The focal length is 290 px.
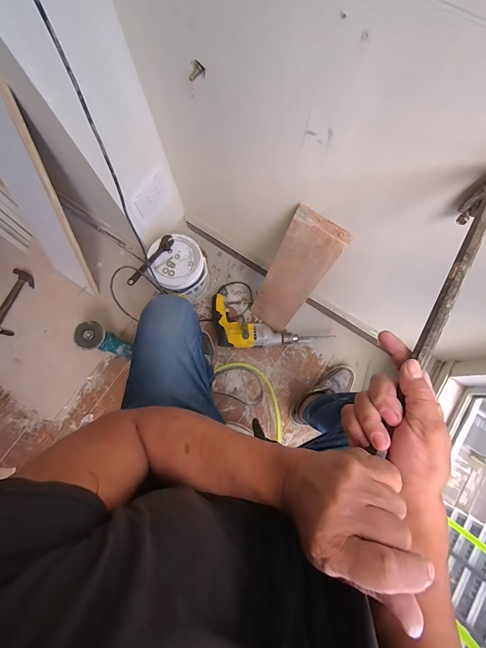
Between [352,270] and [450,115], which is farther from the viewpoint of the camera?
[352,270]

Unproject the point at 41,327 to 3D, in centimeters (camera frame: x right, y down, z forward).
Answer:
(-72.2, 1.4, 102.4)

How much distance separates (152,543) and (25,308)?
1129 mm

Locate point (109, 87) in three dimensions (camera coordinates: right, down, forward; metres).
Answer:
(-0.259, -0.457, 0.552)

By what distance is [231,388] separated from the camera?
998 millimetres

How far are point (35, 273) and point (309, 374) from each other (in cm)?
109.1

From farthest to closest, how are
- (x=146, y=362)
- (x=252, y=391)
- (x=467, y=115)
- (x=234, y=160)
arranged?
(x=252, y=391) → (x=234, y=160) → (x=146, y=362) → (x=467, y=115)

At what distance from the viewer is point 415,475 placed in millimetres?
243

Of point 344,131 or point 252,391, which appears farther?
point 252,391

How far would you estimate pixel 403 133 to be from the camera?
1.273 feet

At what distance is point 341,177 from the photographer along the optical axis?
0.520 metres

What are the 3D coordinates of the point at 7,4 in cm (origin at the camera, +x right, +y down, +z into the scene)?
(-31.7, -43.0, 38.4)

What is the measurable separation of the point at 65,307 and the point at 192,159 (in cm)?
68.7

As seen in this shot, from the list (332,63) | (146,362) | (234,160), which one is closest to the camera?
(332,63)

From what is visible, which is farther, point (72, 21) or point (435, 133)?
point (72, 21)

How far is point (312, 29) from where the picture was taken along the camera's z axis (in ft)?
1.168

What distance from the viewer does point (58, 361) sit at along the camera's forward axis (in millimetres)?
1013

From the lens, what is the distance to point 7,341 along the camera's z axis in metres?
1.022

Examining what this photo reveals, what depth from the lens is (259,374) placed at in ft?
3.287

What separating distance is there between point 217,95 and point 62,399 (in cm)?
104.8

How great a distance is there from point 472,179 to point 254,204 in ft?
1.589

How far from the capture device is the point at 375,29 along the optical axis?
320mm

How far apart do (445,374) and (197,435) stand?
78.5 cm
